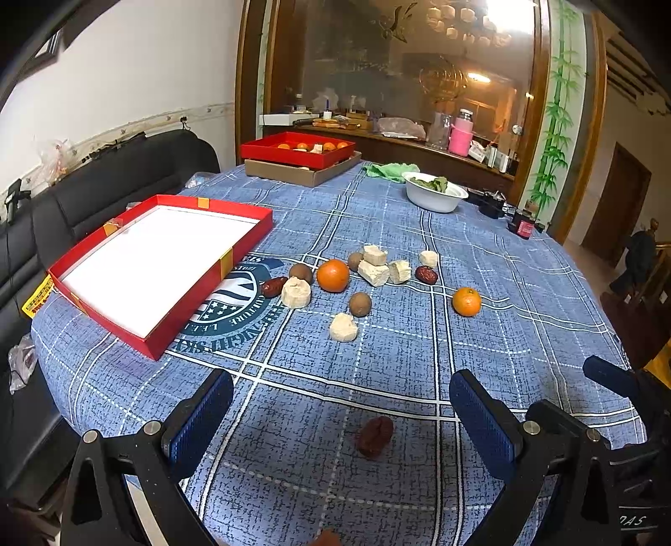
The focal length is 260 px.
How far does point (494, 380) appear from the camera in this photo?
0.640 ft

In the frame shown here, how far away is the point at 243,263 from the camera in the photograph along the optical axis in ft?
0.968

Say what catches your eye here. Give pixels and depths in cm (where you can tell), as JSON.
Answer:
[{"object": "red date", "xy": [374, 436], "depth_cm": 14.8}, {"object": "green cloth", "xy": [384, 170], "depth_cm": 62.3}, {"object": "black sofa", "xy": [126, 168]}, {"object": "cardboard box", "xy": [302, 174], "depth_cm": 50.9}, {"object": "empty red tray", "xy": [252, 229], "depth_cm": 30.5}]

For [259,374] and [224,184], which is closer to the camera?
[259,374]

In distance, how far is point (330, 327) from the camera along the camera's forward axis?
0.219m

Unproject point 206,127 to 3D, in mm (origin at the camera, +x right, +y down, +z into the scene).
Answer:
(-816, -1066, 1204)

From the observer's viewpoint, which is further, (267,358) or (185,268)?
(185,268)

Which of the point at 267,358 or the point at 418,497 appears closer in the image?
the point at 418,497

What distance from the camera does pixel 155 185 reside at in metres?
0.930

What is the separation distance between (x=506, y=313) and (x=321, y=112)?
4.076 feet

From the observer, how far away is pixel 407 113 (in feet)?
3.005

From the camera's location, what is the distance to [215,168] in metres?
1.216

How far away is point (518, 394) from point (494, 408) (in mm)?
165

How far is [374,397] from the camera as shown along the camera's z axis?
0.182 meters

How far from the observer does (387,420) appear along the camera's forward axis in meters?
0.158

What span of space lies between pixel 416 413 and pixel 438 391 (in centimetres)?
2.9

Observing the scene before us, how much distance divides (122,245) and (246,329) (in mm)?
272

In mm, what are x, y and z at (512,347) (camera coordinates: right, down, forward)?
(187, 52, 226)
